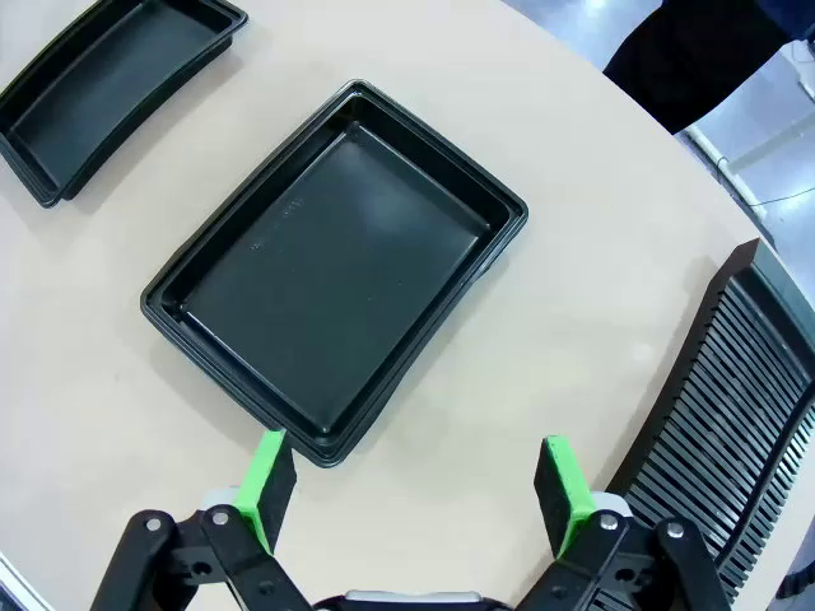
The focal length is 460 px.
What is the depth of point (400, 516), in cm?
25.3
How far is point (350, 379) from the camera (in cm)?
25.9
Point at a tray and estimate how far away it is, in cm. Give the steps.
Position in the image: (307, 295)
Edge pixels: (238, 188), (427, 340)
Span in pixels = √((427 - 238)² + (340 - 188)²) = 243 px
Actual span ≈ 13.4 cm
Depth = focal length × actual span / span in pixels = 460 × 13.4 / 243 = 25.4 cm
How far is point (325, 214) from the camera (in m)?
0.272
